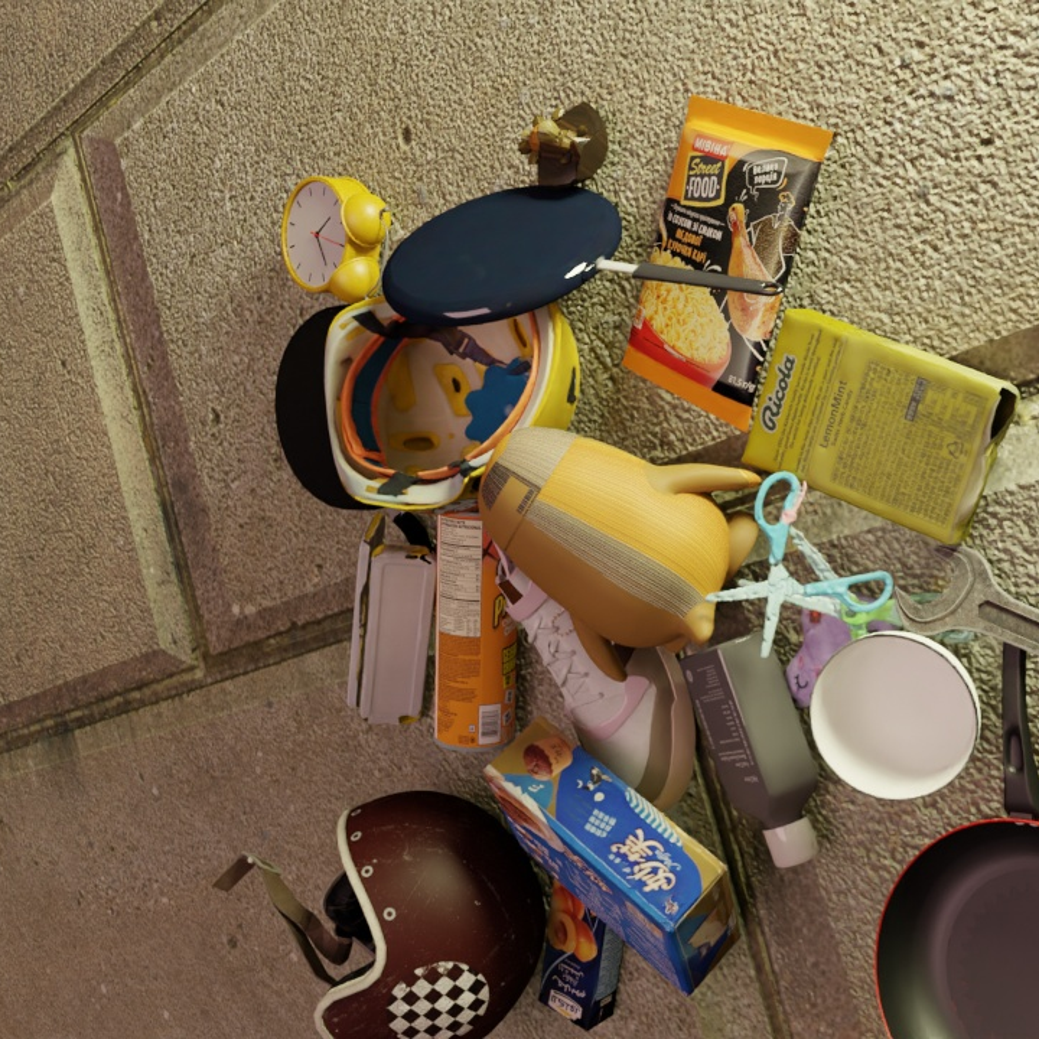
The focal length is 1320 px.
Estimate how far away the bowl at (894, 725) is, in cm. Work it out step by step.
Edge pixels: (808, 714), (980, 714)
Real size ≈ 11.8 cm
Size in pixels = 980 − 808 = 172 px
Depth = focal length × real size ÷ size in pixels = 1320 × 11.8 ÷ 172 = 90.6 cm
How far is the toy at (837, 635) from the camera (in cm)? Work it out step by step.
Edge pixels: (789, 690), (893, 601)
Real size ≈ 10.2 cm
Size in pixels = √((893 − 789)² + (690 − 601)²) = 137 px
Depth = focal length × real size ÷ size in pixels = 1320 × 10.2 ÷ 137 = 98.3 cm
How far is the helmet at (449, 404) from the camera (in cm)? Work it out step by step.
Edge pixels: (324, 401), (578, 401)
Real size ≈ 21.5 cm
Size in pixels = 578 − 324 = 254 px
Depth = focal length × real size ÷ size in pixels = 1320 × 21.5 ÷ 254 = 111.7 cm
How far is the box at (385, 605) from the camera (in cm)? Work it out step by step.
Edge pixels: (401, 511), (382, 724)
Real size ≈ 20.2 cm
Size in pixels = √((401 − 382)² + (724 − 511)²) = 214 px
Depth = focal length × real size ÷ size in pixels = 1320 × 20.2 ÷ 214 = 124.6 cm
